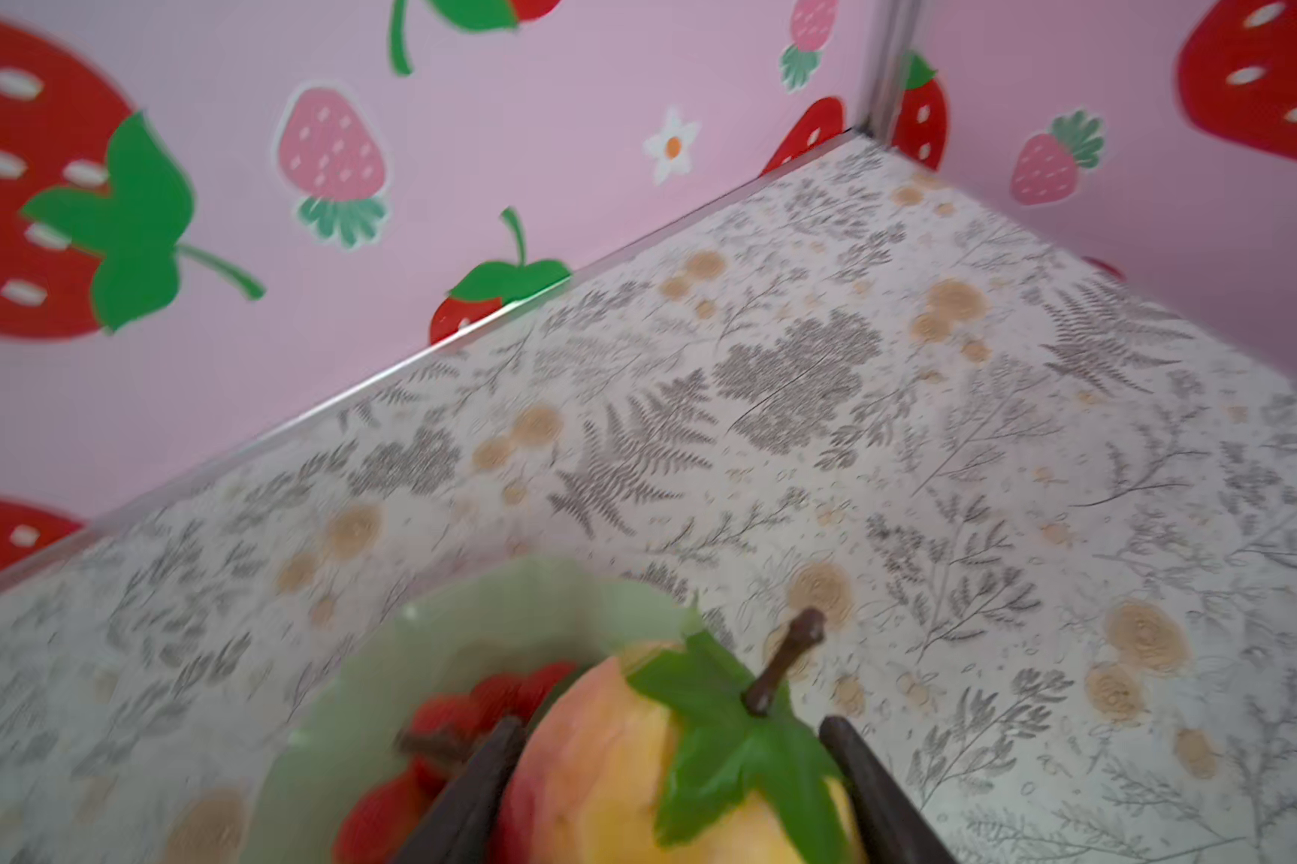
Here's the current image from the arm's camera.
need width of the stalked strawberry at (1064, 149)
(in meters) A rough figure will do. That'd be about 0.05 meters.
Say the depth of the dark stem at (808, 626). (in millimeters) Roughly 96 millimeters.
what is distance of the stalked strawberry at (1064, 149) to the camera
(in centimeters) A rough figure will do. It's about 45 centimeters away.
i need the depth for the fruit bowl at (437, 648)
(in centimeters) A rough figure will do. The depth is 27 centimeters.
